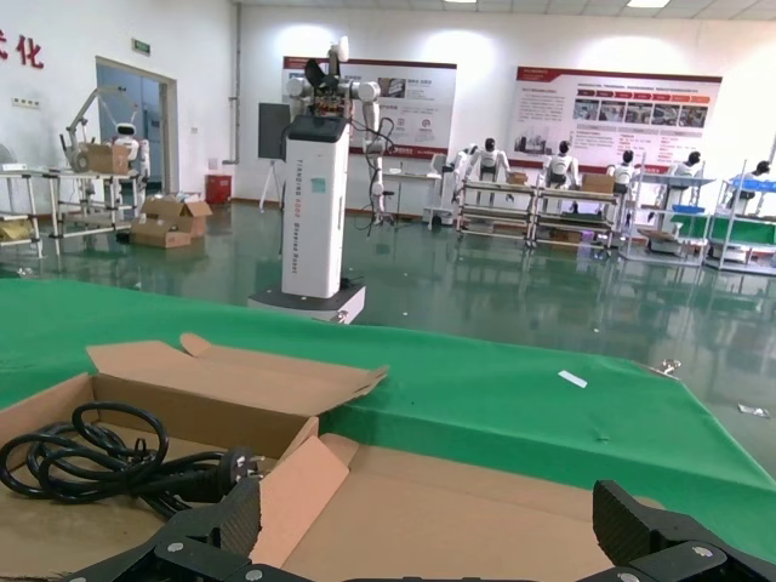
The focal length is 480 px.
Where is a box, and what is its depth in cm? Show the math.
Position in the image: (594, 182)
Opposite edges: (582, 181), (613, 185)
Apparent size = √((613 - 582)² + (185 - 181)²) = 31 px
Real size ≈ 35.4 cm
Distance = focal length × real size / apparent size = 480 × 35.4 / 31 = 548.1 cm
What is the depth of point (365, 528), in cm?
36.9
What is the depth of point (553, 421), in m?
0.547
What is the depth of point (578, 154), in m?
6.189
